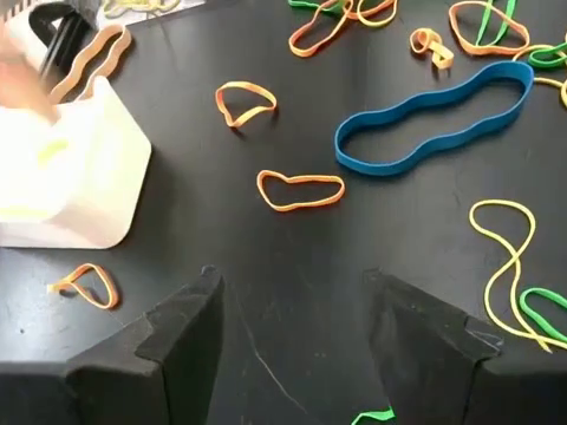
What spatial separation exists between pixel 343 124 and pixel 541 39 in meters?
0.170

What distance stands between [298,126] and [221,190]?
0.291ft

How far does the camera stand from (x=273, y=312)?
0.278 m

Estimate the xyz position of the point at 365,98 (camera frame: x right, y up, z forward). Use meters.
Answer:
(0.070, 0.099, 0.336)

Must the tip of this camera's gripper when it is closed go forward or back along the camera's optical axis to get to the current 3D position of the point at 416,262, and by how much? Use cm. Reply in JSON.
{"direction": "forward", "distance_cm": 15.7}

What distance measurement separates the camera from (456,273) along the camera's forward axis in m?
0.258

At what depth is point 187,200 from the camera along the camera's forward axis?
1.119 feet

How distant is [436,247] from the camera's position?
26.8 centimetres

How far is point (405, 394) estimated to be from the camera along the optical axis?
0.261 ft

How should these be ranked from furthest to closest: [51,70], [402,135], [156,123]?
[51,70], [156,123], [402,135]

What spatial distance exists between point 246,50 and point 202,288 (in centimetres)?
37.0

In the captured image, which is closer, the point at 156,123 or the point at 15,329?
the point at 15,329

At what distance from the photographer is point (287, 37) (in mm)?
396

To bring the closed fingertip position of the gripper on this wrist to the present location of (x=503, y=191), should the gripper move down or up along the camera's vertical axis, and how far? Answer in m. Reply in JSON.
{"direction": "up", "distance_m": 0.034}

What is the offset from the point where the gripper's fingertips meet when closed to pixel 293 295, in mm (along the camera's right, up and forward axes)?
(4, -40, 169)

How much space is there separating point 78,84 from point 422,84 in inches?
15.60

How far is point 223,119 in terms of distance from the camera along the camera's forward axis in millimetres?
372

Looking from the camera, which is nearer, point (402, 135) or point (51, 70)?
point (402, 135)

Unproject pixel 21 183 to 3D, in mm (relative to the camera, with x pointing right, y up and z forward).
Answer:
(-284, 32, 394)

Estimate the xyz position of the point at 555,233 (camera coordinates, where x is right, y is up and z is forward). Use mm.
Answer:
(172, -13, 253)

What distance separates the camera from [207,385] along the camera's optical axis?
8.4 centimetres

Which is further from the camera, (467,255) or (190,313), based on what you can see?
(467,255)

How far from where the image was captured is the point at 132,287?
0.317m

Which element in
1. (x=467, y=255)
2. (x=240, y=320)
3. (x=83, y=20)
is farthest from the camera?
(x=83, y=20)

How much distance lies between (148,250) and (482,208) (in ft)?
0.868

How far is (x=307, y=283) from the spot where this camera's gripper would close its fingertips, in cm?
17.4

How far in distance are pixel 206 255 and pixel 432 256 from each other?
17.2 cm
